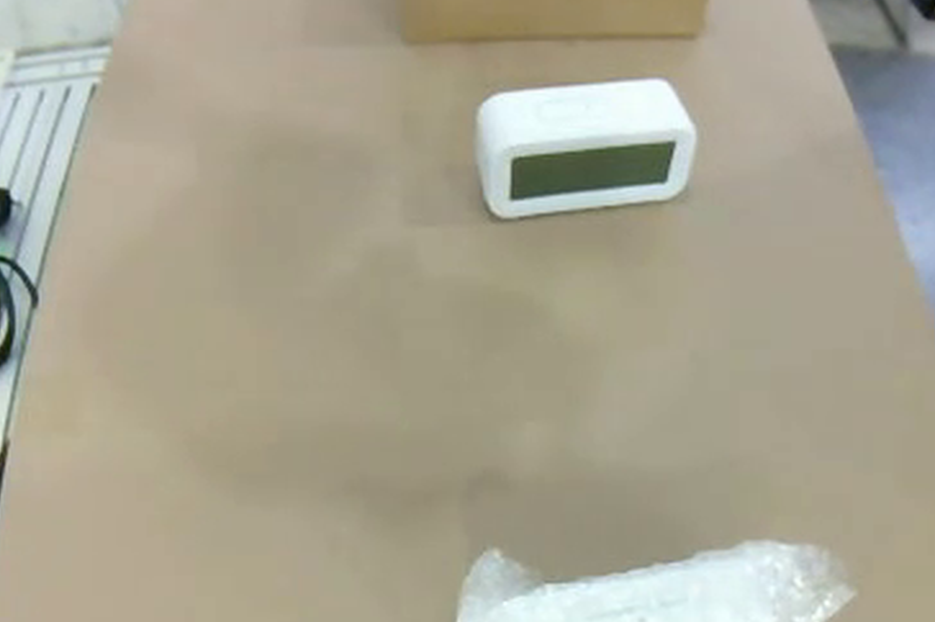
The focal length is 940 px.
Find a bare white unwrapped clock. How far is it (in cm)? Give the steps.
Pixel: (586, 150)
Endpoints: (477, 158), (695, 136)
Size in pixels = sqrt((695 - 477)^2 + (158 - 136)^2) = 219 px
True size: about 14.0 cm
Distance from the camera = focal length * true size / size in pixels = 940 * 14.0 / 219 = 60.1 cm
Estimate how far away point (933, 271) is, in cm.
178.8
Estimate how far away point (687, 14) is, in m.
0.696
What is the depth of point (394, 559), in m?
0.498
